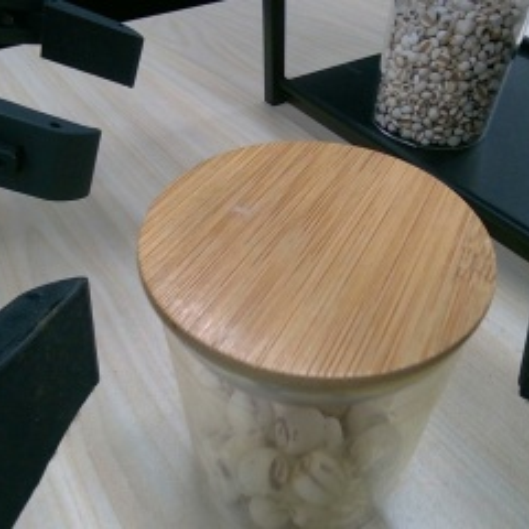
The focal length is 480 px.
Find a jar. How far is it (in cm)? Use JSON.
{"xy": [455, 38], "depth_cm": 24.0}
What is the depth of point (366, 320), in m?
0.089
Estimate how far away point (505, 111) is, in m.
0.322
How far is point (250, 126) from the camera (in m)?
0.326
